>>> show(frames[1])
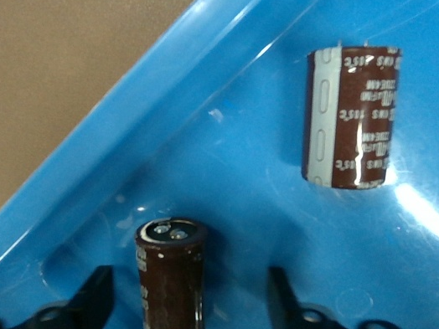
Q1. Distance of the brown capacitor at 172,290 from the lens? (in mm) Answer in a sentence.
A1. The brown capacitor at 172,290 lies at roughly 122 millimeters from the camera.

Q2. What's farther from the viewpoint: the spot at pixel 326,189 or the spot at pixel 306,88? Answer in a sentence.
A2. Out of the spot at pixel 326,189 and the spot at pixel 306,88, the one further from the camera is the spot at pixel 326,189.

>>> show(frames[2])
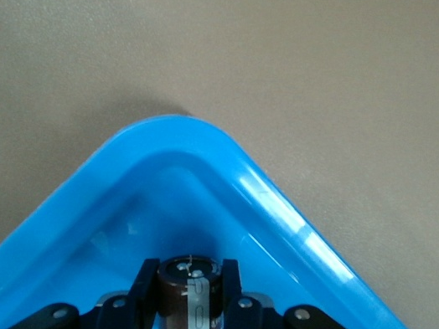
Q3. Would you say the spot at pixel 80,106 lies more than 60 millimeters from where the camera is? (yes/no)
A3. Yes.

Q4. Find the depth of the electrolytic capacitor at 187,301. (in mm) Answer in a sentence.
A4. The scene depth at the electrolytic capacitor at 187,301 is 129 millimeters.

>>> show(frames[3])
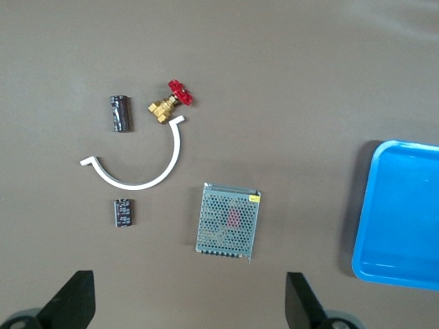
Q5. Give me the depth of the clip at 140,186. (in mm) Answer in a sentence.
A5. The picture puts the clip at 140,186 at a depth of 572 millimeters.

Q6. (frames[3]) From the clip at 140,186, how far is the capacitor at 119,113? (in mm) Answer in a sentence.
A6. The clip at 140,186 and the capacitor at 119,113 are 132 millimeters apart.

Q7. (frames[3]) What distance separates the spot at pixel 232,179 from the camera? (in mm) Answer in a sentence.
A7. The range from the camera to the spot at pixel 232,179 is 602 millimeters.

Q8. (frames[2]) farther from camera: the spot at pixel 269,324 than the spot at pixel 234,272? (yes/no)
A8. No.

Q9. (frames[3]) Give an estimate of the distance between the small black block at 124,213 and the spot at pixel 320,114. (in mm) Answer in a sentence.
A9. distance from the small black block at 124,213 to the spot at pixel 320,114 is roughly 398 millimeters

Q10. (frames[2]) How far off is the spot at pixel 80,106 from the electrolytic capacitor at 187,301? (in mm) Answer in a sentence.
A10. The Euclidean distance from the electrolytic capacitor at 187,301 to the spot at pixel 80,106 measures 100 millimeters.

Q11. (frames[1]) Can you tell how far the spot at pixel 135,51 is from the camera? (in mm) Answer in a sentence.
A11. The spot at pixel 135,51 has a depth from the camera of 133 millimeters.

